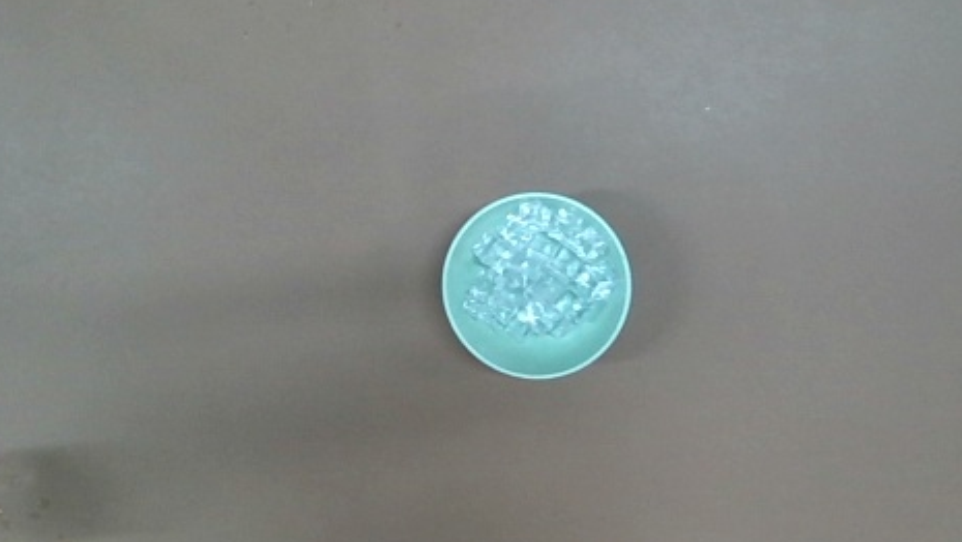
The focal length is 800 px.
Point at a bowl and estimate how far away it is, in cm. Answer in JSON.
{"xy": [536, 286], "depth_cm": 59.5}
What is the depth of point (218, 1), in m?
0.587
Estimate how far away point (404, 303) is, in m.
0.628
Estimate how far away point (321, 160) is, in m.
0.608
